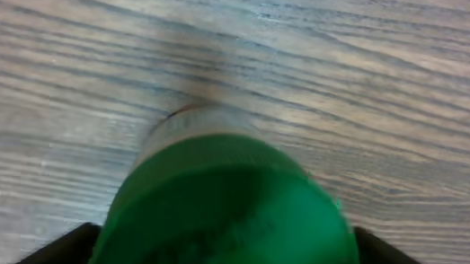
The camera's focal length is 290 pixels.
To line the hand up with the bottle at (222, 217), how far left or right, and how far up or down? Give it in centimeters. A rough figure will do.
0cm right, 3cm up
